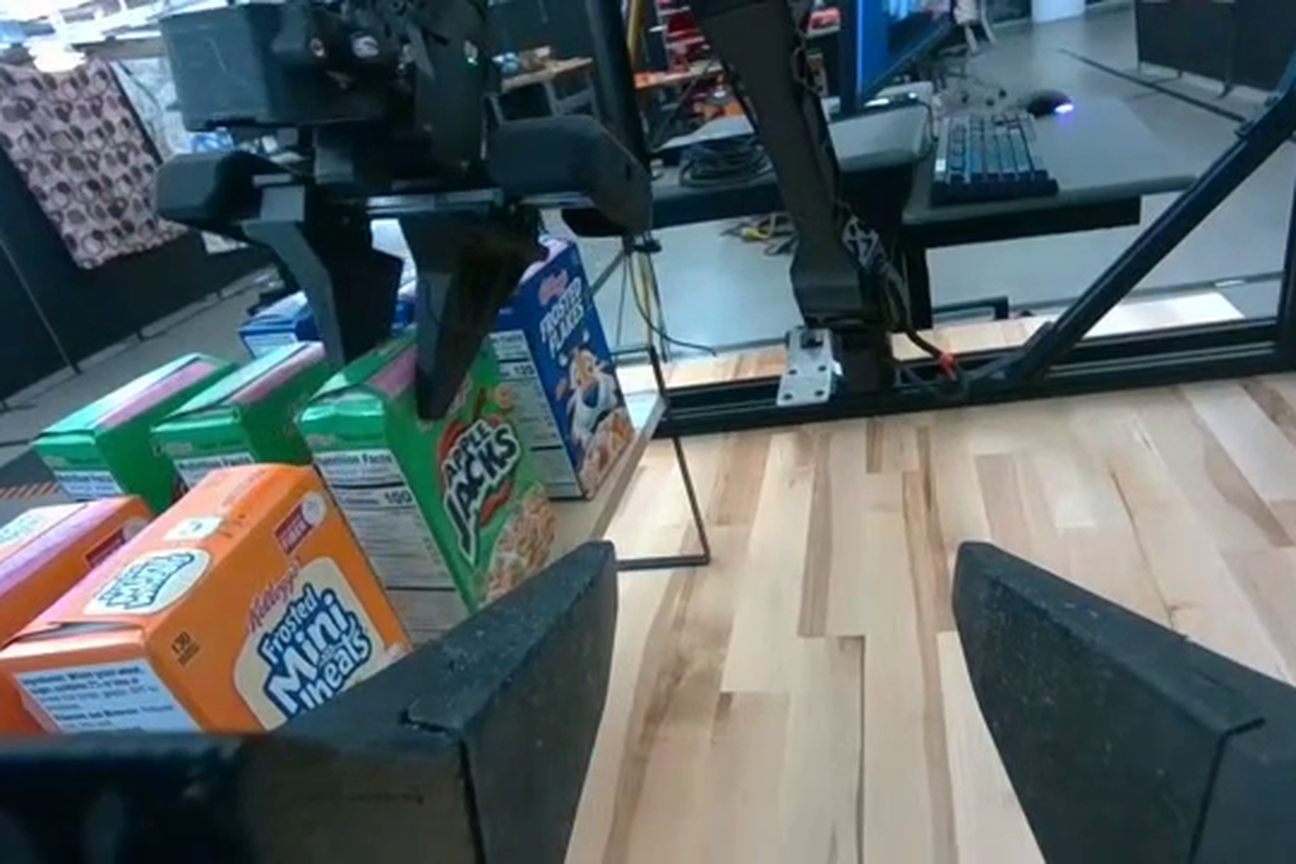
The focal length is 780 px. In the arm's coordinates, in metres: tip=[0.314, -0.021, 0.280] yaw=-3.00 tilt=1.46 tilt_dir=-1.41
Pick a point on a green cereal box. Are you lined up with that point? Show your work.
Green cereal box: at (99, 452)
Spot straight below the gripper: below the image
Gap right in the image: about -0.265 m
Gap up in the image: about 0.180 m
Image right, in the arm's axes = (cos(yaw), sin(yaw)) = (cos(-3.00), sin(-3.00)) = (-0.990, -0.141)
Image up, in the arm's axes = (-sin(yaw), cos(yaw)) = (0.141, -0.990)
Move = gap right * image right + gap up * image up = -0.265 * (-0.990, -0.141) + 0.180 * (0.141, -0.990) = (0.288, -0.141) m
New position = tip + move = (0.314, -0.021) + (0.288, -0.141) = (0.602, -0.162) m
Distance to move = sqrt(0.288^2 + (-0.141)^2) = 0.321 m
Lined up (within 0.02 m)? 0.321 >= 0.02, so no
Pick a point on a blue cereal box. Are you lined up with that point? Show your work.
Blue cereal box: at (548, 334)
Spot straight below the gripper: below the image
Gap right in the image: about -0.104 m
Gap up in the image: about 0.277 m
Image right, in the arm's axes = (cos(yaw), sin(yaw)) = (cos(-3.00), sin(-3.00)) = (-0.990, -0.141)
Image up, in the arm's axes = (-sin(yaw), cos(yaw)) = (0.141, -0.990)
Move = gap right * image right + gap up * image up = -0.104 * (-0.990, -0.141) + 0.277 * (0.141, -0.990) = (0.142, -0.260) m
New position = tip + move = (0.314, -0.021) + (0.142, -0.260) = (0.456, -0.281) m
Distance to move = sqrt(0.142^2 + (-0.260)^2) = 0.296 m
Lined up (within 0.02 m)? 0.296 >= 0.02, so no
